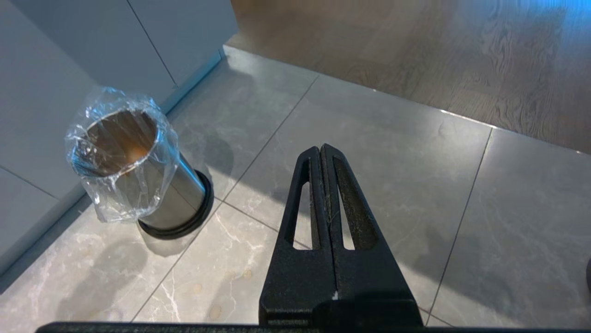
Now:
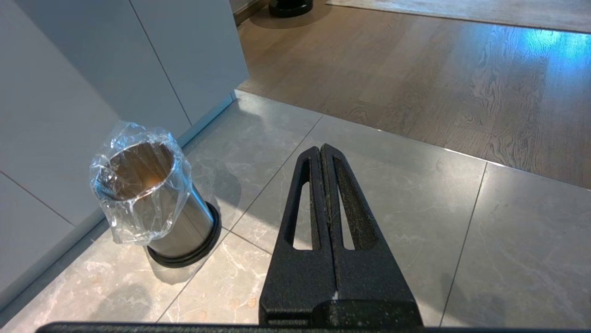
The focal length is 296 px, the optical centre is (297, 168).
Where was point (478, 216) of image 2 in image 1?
[480, 185]
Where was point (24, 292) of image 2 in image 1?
[14, 265]
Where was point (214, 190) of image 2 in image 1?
[205, 157]
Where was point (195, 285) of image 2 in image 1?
[190, 257]
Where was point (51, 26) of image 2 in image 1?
out of view
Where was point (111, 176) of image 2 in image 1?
[89, 149]
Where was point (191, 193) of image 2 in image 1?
[179, 165]
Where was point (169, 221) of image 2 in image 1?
[156, 196]
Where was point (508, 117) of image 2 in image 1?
[517, 78]
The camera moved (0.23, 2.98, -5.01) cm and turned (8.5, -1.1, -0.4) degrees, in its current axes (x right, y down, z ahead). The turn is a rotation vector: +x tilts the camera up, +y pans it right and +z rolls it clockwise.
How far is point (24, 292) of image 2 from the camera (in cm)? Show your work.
Same point in image 1: (14, 265)
Lens distortion: small
Corrected for the turn = (14, 265) rotated by (-8.5, 1.1, 0.4) degrees = (7, 312)
Parallax in y = 312 - 292 = 20 px
Pixels from centre = 312 - 168 = 144 px
Depth = (focal length · move down - pixels from centre · move ahead) / parallax = (296 · 2.98 - 144 · (-5.01)) / 20 = (882.08 - (-721.44)) / 20 = 1603.52 / 20 = 80.2 cm
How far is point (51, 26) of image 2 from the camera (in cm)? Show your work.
Same point in image 1: out of view, so can't triangulate
Depth ≈ 63.3 cm
